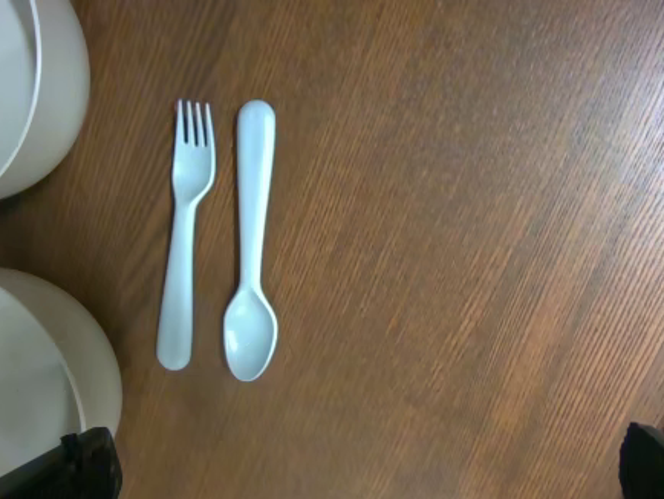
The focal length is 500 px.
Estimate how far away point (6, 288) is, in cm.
25.3
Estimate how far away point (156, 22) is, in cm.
28.3
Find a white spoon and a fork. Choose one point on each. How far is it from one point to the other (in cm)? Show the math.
White spoon: at (250, 319), depth ≈ 29.5 cm
Fork: at (193, 173), depth ≈ 28.8 cm
Difference across the image ≈ 9.1 cm
Depth difference = 29.5 - 28.8 = 0.7 cm
Total distance = √(difference across the image² + depth difference²) = √(9.1² + 0.7²) = 9.1 cm
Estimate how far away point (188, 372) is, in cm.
31.5
